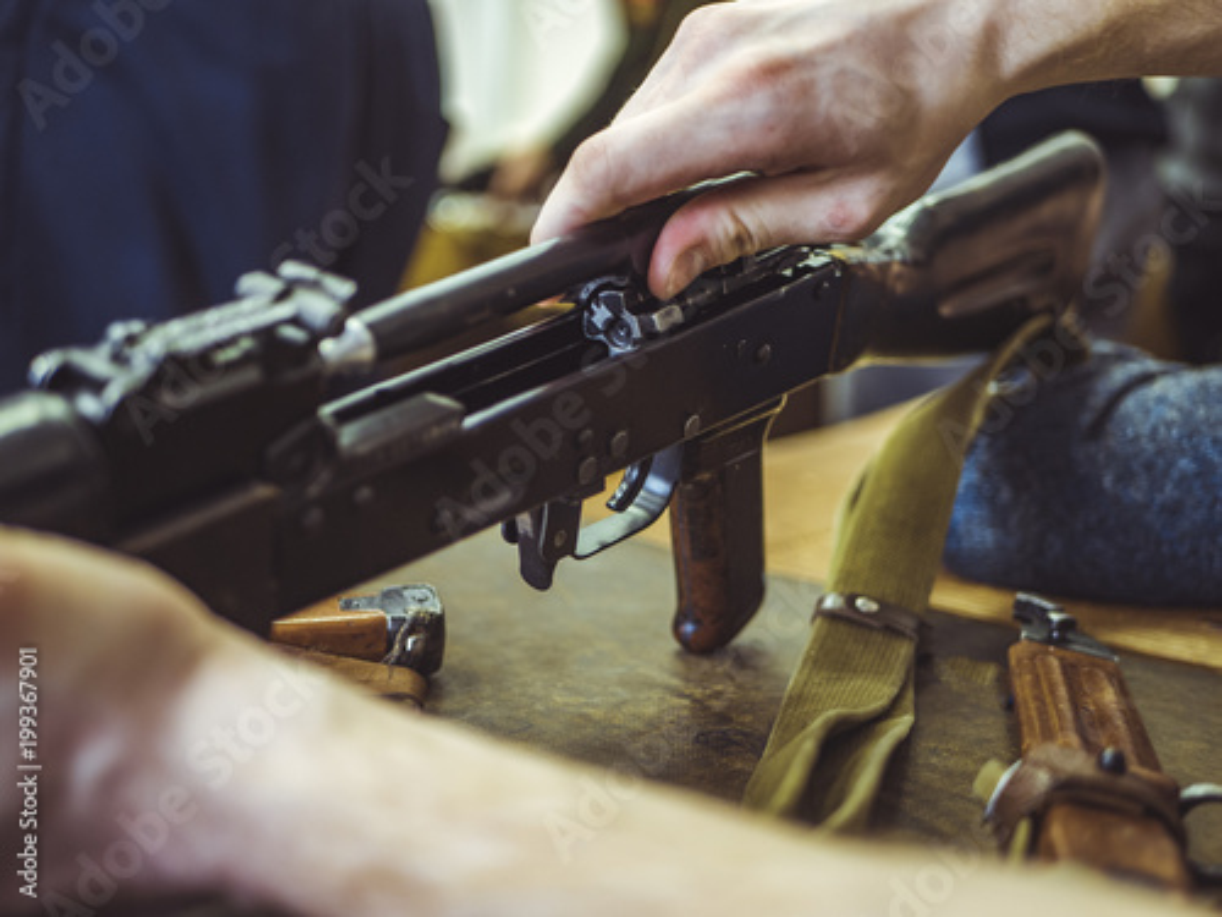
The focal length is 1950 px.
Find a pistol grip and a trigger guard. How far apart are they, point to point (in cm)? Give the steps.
Pistol grip: pixel (719, 534), depth: about 81.1 cm
Trigger guard: pixel (639, 507), depth: about 77.2 cm
Offset in the image plane: about 3.6 cm
Depth offset = 81.1 - 77.2 = 3.9 cm
Total distance = sqrt(offset in the image plane^2 + depth offset^2) = sqrt(3.6^2 + 3.9^2) = 5.3 cm
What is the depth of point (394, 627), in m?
0.779
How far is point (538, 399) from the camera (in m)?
0.677
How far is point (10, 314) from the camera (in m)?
0.980
